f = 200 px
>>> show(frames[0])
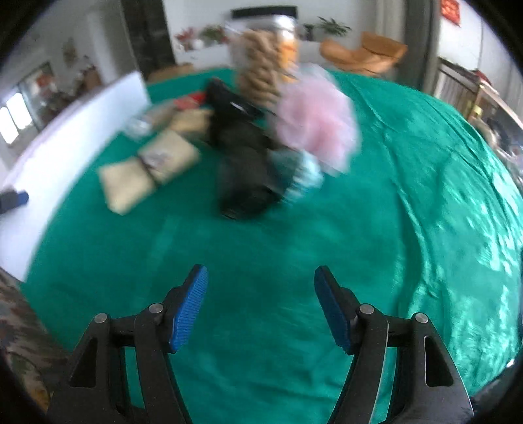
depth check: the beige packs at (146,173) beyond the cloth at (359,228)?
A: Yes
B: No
A: Yes
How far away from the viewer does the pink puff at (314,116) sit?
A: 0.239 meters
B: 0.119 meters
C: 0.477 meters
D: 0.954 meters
B: 0.119 meters
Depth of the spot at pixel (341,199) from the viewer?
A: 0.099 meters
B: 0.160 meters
B: 0.160 meters
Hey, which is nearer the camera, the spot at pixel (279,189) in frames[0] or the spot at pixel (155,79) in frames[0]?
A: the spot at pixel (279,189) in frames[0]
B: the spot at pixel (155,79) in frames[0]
A: the spot at pixel (279,189) in frames[0]
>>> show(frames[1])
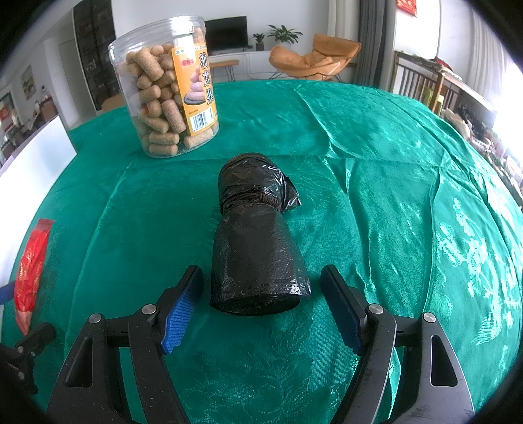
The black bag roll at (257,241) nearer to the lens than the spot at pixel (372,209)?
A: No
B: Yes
B: Yes
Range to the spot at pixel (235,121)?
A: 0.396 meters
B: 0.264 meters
B: 0.264 meters
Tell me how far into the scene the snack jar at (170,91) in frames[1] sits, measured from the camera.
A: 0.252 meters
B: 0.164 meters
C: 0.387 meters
B: 0.164 meters
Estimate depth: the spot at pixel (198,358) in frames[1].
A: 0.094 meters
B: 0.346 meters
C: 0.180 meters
A: 0.094 meters
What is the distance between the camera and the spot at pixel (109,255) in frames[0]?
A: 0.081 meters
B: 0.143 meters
B: 0.143 meters
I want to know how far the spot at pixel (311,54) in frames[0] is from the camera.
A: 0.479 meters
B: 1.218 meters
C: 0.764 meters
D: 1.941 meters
D: 1.941 meters
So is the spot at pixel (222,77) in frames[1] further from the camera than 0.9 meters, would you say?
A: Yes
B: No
A: Yes
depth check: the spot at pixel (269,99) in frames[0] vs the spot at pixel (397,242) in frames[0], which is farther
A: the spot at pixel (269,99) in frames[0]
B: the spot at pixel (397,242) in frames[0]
A: the spot at pixel (269,99) in frames[0]
